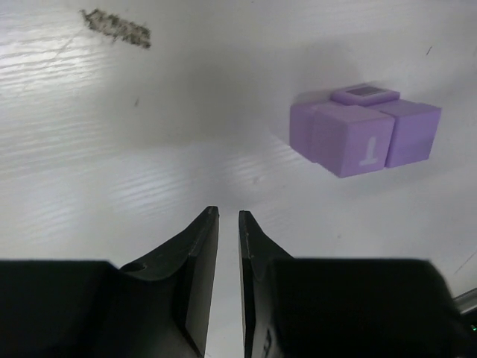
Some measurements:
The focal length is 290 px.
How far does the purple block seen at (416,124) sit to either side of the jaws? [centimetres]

9.9 to the right

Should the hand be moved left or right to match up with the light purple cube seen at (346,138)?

right

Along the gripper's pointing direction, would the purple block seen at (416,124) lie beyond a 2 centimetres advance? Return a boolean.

true

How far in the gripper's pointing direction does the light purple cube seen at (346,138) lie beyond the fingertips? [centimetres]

2.5

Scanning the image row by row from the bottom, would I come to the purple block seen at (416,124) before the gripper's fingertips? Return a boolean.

false

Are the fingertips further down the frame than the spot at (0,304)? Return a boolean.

false

